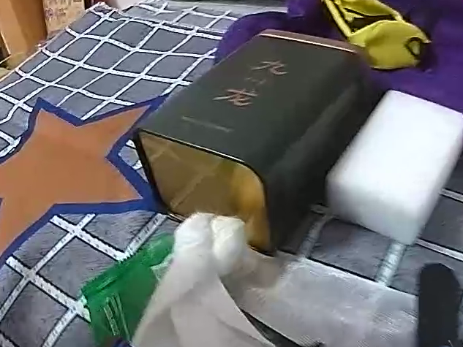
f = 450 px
Operator: Which side of the white tissue, right or left in the camera view, faces away from the white sponge block @ (396, 159)?
Robot: Left.
Operator: In image pixels, stepping by dx = x of the white tissue minus x of the white sponge block @ (396, 159) moves you which way, right or left?
Robot: Left.
